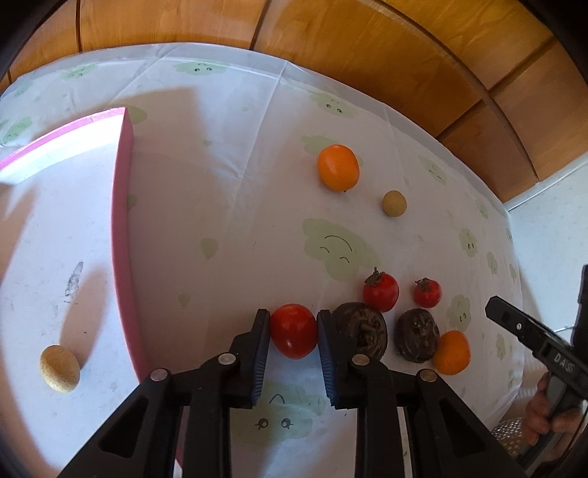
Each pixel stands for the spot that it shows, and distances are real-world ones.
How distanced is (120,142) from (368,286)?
0.191 metres

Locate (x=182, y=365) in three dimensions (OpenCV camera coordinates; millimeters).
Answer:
(-61, 61, 105)

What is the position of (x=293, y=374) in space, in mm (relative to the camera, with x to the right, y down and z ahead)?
(1, 73, 126)

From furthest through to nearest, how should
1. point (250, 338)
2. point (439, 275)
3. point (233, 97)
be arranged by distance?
point (439, 275) → point (233, 97) → point (250, 338)

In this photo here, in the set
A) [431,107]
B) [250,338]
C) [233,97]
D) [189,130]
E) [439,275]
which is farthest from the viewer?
[431,107]

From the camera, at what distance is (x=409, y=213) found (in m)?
0.217

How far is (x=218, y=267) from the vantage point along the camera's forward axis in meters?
0.131

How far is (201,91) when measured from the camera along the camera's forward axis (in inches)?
6.64

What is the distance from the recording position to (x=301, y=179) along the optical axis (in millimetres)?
175

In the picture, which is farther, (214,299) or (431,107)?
(431,107)

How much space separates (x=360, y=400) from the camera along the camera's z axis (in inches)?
2.59

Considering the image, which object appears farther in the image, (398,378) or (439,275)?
(439,275)

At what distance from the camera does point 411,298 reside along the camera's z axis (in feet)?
0.597

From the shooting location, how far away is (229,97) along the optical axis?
0.178 meters

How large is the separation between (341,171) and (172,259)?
0.136 m

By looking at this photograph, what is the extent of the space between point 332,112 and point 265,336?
0.249 metres

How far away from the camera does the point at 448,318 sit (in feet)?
0.643

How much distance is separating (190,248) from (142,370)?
0.249ft

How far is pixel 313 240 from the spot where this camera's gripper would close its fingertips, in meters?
0.058

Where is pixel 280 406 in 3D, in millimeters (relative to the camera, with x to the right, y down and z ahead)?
(-7, 92, 116)

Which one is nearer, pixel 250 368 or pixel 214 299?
pixel 250 368

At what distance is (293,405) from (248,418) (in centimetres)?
3.0

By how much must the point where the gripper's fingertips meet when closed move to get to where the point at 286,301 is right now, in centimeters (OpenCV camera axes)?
(-0.3, -0.6, 1.0)

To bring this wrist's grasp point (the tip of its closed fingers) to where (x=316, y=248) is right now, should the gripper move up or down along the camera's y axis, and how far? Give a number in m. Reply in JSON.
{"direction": "up", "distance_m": 0.041}

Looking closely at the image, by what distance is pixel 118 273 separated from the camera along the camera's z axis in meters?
0.082

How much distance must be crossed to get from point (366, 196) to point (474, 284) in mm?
214

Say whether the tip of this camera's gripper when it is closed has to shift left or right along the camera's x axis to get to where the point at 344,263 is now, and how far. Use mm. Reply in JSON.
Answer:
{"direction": "right", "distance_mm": 39}
